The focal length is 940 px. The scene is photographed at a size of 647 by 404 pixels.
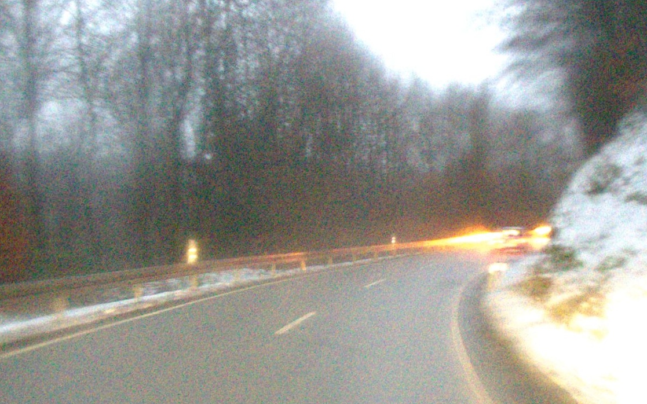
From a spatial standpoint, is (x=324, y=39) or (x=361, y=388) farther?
(x=324, y=39)

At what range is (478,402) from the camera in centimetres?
875

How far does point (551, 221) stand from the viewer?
1852cm

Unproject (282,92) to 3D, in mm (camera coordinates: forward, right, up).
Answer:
(38250, -1649, 4219)

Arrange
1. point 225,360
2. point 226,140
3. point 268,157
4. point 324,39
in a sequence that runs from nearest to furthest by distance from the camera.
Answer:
1. point 225,360
2. point 324,39
3. point 226,140
4. point 268,157

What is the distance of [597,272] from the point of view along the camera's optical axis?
12582mm

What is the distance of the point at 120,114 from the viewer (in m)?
29.2

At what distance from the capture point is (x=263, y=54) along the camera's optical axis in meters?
38.8

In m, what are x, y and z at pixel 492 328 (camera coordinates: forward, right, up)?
(15.57, 2.85, -2.02)

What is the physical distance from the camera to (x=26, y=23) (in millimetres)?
35345

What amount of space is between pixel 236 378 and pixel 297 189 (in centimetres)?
3914

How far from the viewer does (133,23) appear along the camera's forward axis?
1190 inches

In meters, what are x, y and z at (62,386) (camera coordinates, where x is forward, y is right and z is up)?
(9.38, -2.60, -1.76)

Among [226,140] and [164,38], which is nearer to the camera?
[164,38]

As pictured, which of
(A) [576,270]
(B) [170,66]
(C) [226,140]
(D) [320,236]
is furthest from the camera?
(D) [320,236]

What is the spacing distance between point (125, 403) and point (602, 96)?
42.7ft

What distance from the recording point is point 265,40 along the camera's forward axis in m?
34.4

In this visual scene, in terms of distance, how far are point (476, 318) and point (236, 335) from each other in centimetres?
535

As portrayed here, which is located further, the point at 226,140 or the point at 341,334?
the point at 226,140

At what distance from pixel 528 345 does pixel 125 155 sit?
72.1 ft

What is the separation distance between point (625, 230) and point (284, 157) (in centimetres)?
3991

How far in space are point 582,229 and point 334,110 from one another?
98.8 feet

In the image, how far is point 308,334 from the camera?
14.6m
